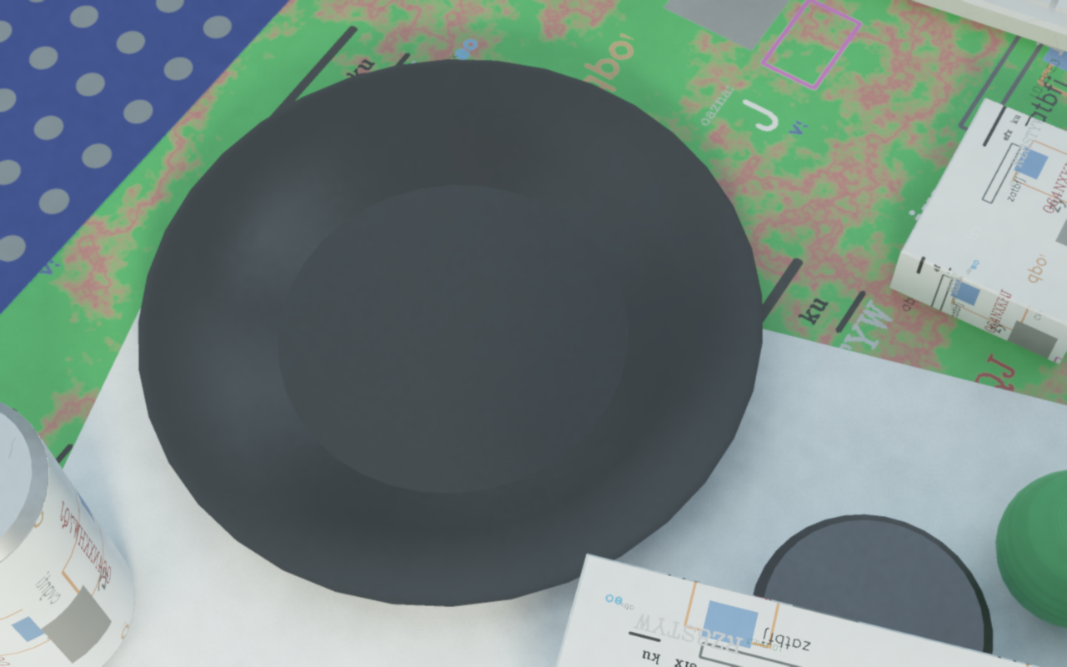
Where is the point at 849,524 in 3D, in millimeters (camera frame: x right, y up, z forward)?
(114, -69, 597)

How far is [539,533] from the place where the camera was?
2.040 ft

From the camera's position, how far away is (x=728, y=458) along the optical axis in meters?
0.65

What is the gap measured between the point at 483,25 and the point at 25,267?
800mm

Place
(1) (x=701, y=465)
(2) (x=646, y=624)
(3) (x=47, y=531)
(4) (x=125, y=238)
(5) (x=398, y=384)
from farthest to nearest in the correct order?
(4) (x=125, y=238) → (5) (x=398, y=384) → (1) (x=701, y=465) → (3) (x=47, y=531) → (2) (x=646, y=624)

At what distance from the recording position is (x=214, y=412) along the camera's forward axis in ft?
2.13

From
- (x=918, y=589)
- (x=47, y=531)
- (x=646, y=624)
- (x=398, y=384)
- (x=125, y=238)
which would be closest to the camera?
(x=646, y=624)

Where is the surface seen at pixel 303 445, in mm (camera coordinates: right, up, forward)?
(-90, -44, 651)

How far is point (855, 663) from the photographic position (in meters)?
0.46

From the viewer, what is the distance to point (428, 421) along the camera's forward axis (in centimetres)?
65.6

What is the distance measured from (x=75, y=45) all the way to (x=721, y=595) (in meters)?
1.23

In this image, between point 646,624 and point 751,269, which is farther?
point 751,269

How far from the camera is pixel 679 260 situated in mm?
678

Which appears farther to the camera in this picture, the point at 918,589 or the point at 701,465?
the point at 701,465

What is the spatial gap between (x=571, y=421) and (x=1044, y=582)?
188 mm

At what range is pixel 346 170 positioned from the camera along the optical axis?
2.324 ft

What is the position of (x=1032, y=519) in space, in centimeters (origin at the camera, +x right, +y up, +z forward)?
(17.5, -6.5, 58.2)

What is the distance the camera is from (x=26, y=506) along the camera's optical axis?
0.52m

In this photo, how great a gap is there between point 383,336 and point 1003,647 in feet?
0.88

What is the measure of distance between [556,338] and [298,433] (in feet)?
0.36

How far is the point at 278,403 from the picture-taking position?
0.66 meters

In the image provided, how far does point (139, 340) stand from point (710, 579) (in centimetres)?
24.2

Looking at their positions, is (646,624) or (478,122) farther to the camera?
(478,122)
